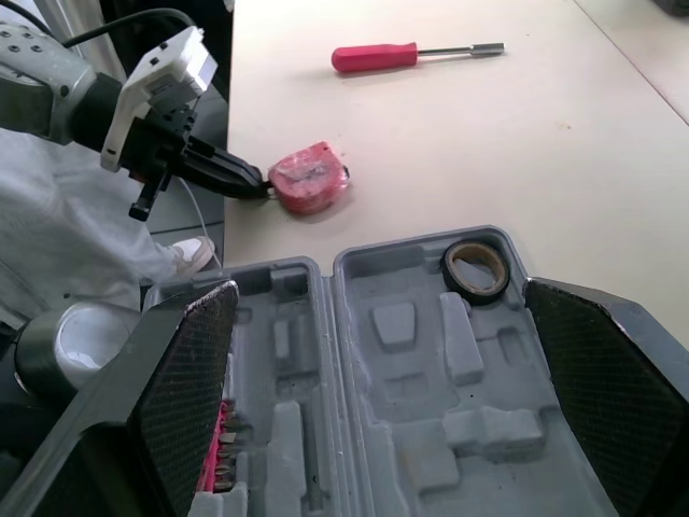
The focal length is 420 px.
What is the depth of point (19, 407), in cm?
30.0
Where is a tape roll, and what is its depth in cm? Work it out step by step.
Position in the image: (472, 252)
Endpoints: (446, 252), (503, 290)
Size in the image = sqrt((503 - 446)**2 + (290 - 252)**2) = 69 px
True size ~ 4.4 cm
Distance = focal length * true size / size in the image = 420 * 4.4 / 69 = 26.8 cm
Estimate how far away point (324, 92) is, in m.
0.430
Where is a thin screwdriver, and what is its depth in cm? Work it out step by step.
Position in the image: (367, 58)
Endpoints: (331, 61), (504, 46)
Size in the image = sqrt((504 - 331)**2 + (61 - 46)**2) = 174 px
True size ~ 17.6 cm
Distance = focal length * true size / size in the image = 420 * 17.6 / 174 = 42.5 cm
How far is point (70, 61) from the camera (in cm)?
28.2
